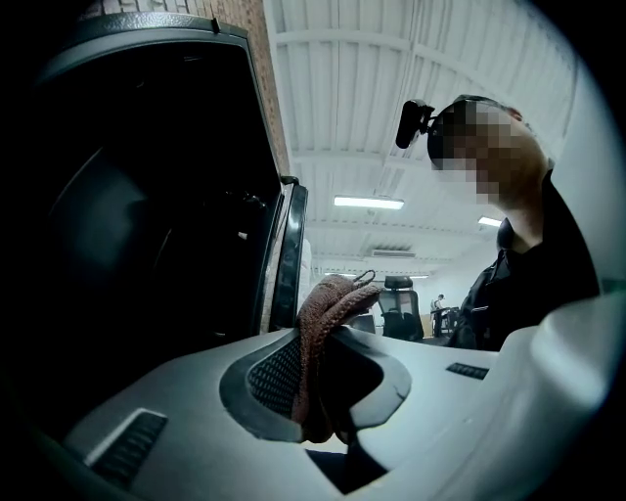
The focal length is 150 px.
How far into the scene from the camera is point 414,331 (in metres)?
1.280

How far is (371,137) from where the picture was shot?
1.630m

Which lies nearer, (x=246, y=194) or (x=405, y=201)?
(x=246, y=194)

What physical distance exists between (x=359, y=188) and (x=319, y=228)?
1.350m

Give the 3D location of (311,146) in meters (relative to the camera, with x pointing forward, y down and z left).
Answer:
(1.834, -1.430, 0.023)

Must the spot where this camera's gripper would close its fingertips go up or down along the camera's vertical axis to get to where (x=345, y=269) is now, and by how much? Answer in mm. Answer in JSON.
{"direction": "down", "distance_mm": 606}

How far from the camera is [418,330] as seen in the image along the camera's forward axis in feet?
4.191

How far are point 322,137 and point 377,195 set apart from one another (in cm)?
137.0

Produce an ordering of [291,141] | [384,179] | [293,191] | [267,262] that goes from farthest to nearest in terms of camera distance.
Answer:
[384,179]
[291,141]
[293,191]
[267,262]

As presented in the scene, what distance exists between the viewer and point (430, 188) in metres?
2.095

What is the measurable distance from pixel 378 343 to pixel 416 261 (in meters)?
5.143

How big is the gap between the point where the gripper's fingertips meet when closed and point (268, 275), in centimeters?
20.3

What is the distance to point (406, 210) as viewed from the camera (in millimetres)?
2685

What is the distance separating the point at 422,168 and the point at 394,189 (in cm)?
57.9

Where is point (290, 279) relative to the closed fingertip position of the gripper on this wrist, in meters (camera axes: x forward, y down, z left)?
(0.177, 0.009, 0.052)

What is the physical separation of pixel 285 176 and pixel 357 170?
2.145 metres

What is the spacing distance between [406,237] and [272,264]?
3.936 meters

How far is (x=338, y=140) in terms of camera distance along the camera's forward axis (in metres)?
1.731

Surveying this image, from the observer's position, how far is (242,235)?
29.7 cm

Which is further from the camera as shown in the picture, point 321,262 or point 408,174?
point 321,262

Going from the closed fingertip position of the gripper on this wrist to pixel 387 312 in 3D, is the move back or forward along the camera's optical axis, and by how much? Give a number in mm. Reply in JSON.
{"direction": "forward", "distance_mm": 1328}

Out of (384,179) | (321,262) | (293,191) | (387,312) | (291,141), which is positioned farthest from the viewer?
(321,262)

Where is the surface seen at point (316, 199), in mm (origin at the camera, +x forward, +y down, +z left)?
(2714, -927, -62)

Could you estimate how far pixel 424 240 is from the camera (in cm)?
335.0

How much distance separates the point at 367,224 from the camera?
3304 millimetres

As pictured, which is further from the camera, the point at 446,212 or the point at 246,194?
the point at 446,212

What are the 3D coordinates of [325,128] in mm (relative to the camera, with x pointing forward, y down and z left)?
(1600, -1544, -156)
